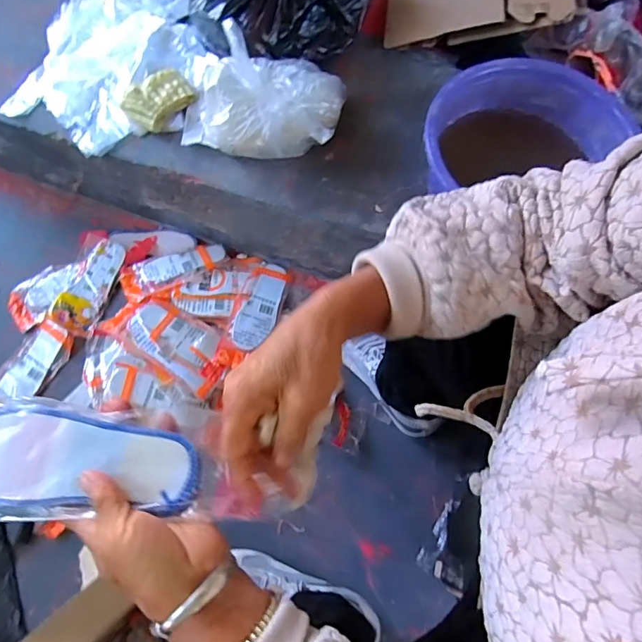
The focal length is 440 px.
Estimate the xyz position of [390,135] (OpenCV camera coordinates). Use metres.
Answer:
(0.108, -0.309, 0.765)

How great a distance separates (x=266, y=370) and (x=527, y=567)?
16.6 centimetres

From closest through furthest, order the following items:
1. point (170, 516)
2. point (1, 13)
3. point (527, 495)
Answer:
point (527, 495)
point (170, 516)
point (1, 13)

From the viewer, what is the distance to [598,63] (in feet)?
2.663

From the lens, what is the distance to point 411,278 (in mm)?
305

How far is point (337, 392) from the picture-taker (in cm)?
77.8

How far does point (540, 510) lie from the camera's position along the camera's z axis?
22.4 centimetres

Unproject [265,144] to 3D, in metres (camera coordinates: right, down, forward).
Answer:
(-0.085, -0.255, 0.636)

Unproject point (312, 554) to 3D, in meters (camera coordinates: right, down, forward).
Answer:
(-0.018, 0.368, 0.696)

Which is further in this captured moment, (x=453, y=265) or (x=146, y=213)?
(x=146, y=213)

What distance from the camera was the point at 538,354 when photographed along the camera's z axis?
15.26 inches

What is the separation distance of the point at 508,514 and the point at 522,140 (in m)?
0.683

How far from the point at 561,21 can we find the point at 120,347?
0.896 m

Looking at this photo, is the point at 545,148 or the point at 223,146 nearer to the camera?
the point at 223,146

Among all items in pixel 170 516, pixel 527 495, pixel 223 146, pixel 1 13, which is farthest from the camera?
pixel 1 13

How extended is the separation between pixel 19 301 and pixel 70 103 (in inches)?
14.31

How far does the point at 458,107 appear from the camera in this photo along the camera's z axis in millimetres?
715

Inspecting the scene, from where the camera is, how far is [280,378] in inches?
10.54

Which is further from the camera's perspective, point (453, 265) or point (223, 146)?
point (223, 146)

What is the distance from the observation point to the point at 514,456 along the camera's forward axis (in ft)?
0.907

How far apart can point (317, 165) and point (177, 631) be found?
2.124 ft

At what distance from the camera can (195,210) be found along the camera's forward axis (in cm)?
76.2

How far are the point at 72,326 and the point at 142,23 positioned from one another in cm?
54.9
